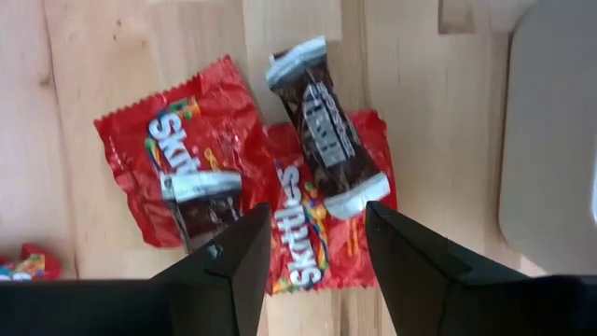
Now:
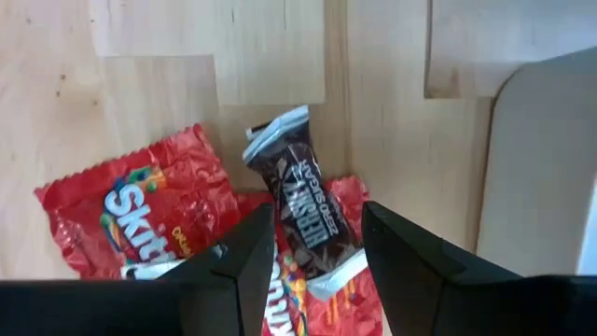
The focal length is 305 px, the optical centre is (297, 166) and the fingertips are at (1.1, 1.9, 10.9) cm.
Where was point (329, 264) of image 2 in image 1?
[347, 184]
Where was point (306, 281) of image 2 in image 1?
[325, 203]
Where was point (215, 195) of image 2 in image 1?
[241, 121]
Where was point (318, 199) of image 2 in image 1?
[335, 120]
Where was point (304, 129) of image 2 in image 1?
[322, 60]
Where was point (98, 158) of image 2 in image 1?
[144, 92]
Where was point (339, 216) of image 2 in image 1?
[355, 137]
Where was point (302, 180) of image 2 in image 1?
[320, 100]
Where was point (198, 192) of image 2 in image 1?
[227, 119]
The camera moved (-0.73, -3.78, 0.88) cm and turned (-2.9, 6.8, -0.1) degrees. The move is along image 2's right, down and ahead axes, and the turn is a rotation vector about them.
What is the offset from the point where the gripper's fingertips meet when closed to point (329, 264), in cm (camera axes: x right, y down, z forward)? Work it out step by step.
Same point in image 1: (347, 184)
Lens distortion: small
Without the rotation = (347, 184) rotated by (2.9, -6.8, 0.1) degrees = (310, 168)
Shift in y = 168 − 264 = -96 px
Pixels from centre = 168 − 166 = 2 px
Depth = (focal length × move down − pixels from centre × move ahead) / shift = (305 × (-3.78) − 2 × 0.88) / (-96) = (-1152.9 − 1.76) / (-96) = -1154.66 / (-96) = 12.0 cm
Right of the camera = (x − centre x) × depth / focal length = (329 − 297) × 12.0 / 305 = 1.3 cm
Down from the camera = (y − centre y) × depth / focal length = (264 − 166) × 12.0 / 305 = 3.9 cm
From the fingertips = (right, down, depth) − fingertips = (1.3, 3.9, 12.0) − (1.1, 1.9, 10.9) = (0.2, 2.0, 1.1) cm
Would closing now pinch that exact spot? no
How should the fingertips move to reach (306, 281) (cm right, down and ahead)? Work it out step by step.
Same point in image 1: (325, 203)
Lens distortion: small
Without the rotation = (325, 203) rotated by (2.9, -6.8, 0.1) degrees = (289, 187)
Shift in y = 187 − 281 = -94 px
Pixels from centre = 187 − 166 = 21 px
Depth = (focal length × move down − pixels from centre × move ahead) / shift = (305 × (-3.78) − 21 × 0.88) / (-94) = (-1152.9 − 18.48) / (-94) = -1171.38 / (-94) = 12.5 cm
Right of the camera = (x − centre x) × depth / focal length = (306 − 297) × 12.5 / 305 = 0.4 cm
Down from the camera = (y − centre y) × depth / focal length = (281 − 166) × 12.5 / 305 = 4.7 cm
From the fingertips = (right, down, depth) − fingertips = (0.4, 4.7, 12.5) − (1.1, 1.9, 10.9) = (-0.7, 2.8, 1.6) cm
Would closing now pinch that exact spot? no
